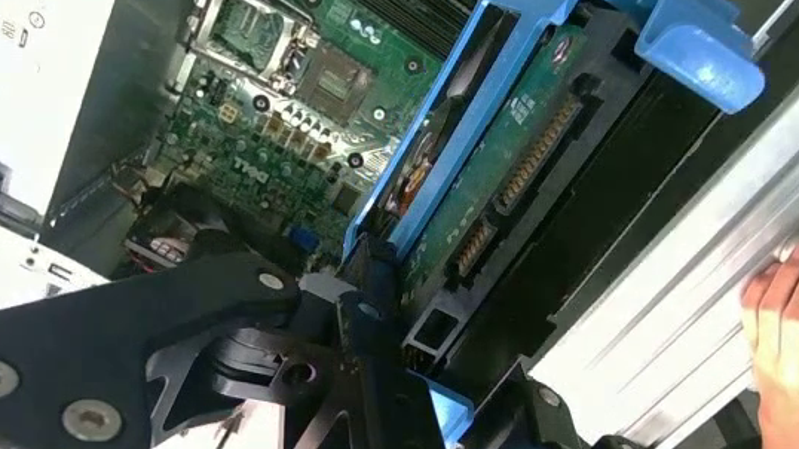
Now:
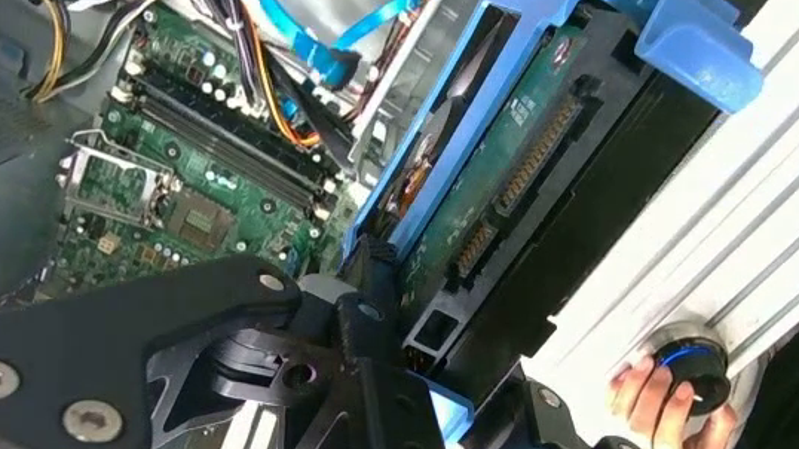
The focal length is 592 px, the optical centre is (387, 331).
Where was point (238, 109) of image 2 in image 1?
out of view
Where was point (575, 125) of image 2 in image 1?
moved
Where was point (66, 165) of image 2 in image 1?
[200, 4]
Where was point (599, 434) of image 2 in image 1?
[731, 343]
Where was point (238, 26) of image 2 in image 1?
out of view
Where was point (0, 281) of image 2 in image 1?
[121, 140]
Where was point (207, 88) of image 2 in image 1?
out of view
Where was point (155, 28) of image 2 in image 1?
out of view
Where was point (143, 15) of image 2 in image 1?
out of view
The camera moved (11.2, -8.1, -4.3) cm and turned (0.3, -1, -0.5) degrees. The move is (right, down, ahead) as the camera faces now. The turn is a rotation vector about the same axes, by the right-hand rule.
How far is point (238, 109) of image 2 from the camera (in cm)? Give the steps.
In image 1: out of view, so can't triangulate
Estimated depth ≈ 38.4 cm
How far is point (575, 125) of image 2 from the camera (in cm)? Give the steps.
In image 1: it moved, so can't triangulate
Estimated depth ≈ 10.7 cm
